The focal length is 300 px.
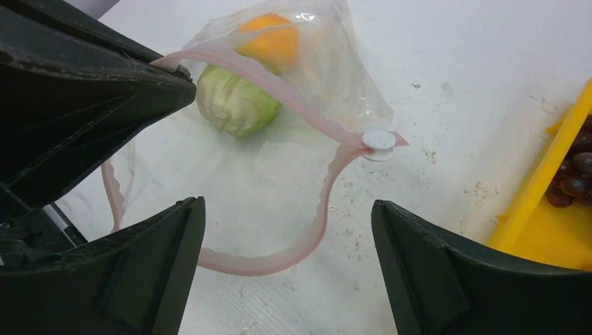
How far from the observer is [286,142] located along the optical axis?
1.260 feet

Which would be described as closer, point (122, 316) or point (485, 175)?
point (122, 316)

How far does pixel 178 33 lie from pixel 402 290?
471 mm

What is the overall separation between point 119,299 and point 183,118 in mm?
361

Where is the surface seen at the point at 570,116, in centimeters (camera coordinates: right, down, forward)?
(28.1, -5.2, 30.5)

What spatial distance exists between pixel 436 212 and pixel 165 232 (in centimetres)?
31.7

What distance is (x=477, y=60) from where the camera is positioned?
0.394m

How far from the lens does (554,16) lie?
1.320ft

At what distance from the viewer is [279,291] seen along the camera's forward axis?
1.095ft

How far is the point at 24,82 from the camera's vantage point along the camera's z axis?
0.244 feet

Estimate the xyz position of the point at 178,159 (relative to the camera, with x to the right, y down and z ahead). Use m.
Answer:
(-0.149, -0.010, 0.391)

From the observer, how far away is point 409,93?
1.274 ft

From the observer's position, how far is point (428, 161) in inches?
14.21

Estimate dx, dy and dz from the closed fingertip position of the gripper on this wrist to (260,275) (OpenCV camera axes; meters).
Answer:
(-0.034, 0.103, 0.189)

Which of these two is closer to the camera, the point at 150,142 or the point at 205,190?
the point at 205,190

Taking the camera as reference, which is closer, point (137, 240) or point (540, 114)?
point (137, 240)

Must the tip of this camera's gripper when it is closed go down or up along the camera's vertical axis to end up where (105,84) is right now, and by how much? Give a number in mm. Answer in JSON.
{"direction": "up", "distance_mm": 45}

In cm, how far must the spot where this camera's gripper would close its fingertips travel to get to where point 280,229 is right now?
21.1

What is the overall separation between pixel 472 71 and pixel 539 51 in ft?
0.301

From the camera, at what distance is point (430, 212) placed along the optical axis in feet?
1.128

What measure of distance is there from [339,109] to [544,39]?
0.942 feet

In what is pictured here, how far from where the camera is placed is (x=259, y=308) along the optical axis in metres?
0.330

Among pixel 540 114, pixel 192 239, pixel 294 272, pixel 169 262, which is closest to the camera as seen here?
pixel 169 262

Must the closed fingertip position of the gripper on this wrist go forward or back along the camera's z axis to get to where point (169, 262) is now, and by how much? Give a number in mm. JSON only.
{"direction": "back", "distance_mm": 43}

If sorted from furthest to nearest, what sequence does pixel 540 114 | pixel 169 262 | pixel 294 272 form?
pixel 540 114
pixel 294 272
pixel 169 262

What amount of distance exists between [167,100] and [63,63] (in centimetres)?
5.1

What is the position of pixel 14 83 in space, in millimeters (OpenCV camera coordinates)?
(-68, -20, 73)
